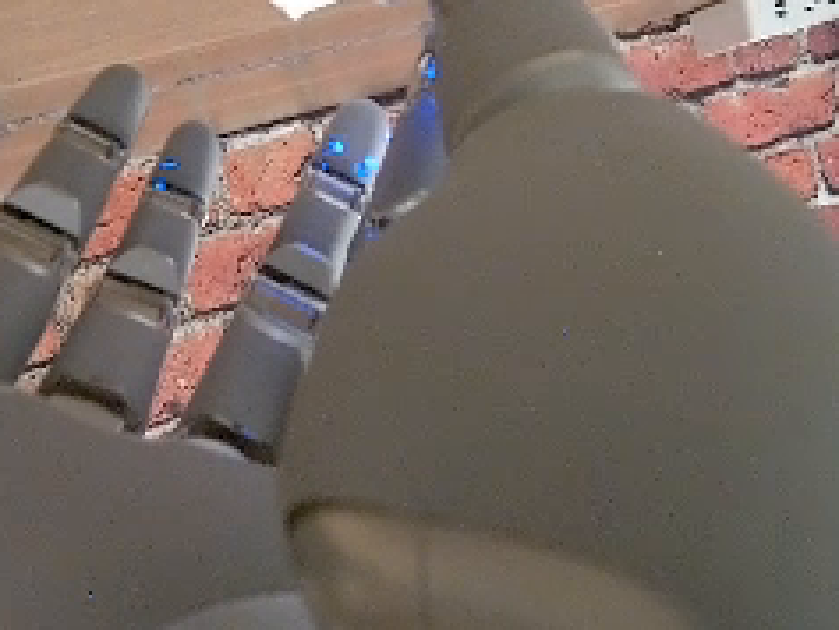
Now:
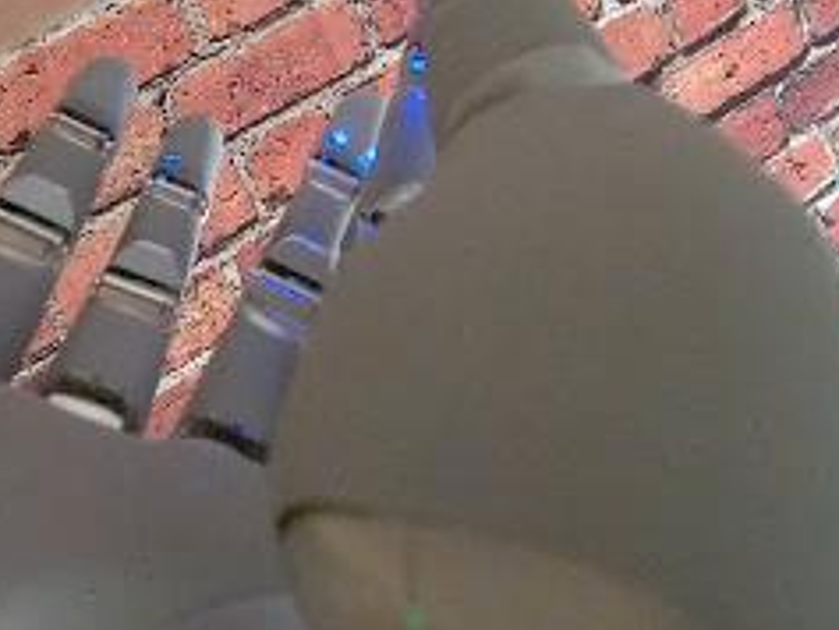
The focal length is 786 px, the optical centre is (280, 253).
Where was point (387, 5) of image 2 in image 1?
hidden
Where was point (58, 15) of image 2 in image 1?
hidden
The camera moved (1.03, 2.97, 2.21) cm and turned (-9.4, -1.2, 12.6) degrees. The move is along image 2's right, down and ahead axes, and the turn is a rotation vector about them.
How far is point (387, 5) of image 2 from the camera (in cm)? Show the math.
Same point in image 1: hidden, so can't triangulate
Depth ≈ 69.5 cm
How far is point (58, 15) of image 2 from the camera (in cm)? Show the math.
Same point in image 1: hidden, so can't triangulate
Depth ≈ 58.6 cm
